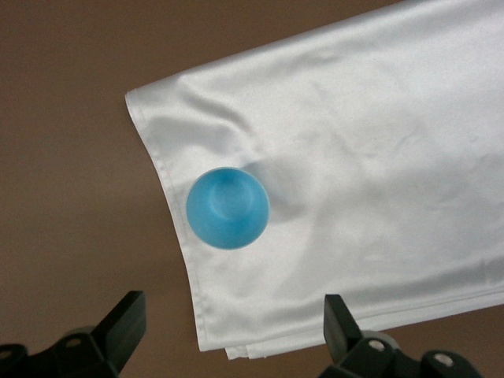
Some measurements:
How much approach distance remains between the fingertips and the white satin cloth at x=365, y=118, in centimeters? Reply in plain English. Moving straight along its axis, the tool tip reaches the level of the white satin cloth at x=365, y=118 after 18.5 centimeters.
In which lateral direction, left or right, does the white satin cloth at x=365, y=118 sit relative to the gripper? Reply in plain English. The white satin cloth at x=365, y=118 is positioned to the gripper's right.
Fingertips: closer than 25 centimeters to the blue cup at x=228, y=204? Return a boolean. true
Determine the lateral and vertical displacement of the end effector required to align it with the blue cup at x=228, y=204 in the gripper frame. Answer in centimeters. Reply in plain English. Aligning the claw with the blue cup at x=228, y=204 in the gripper's own frame takes 1.2 centimeters left and 4.2 centimeters up.
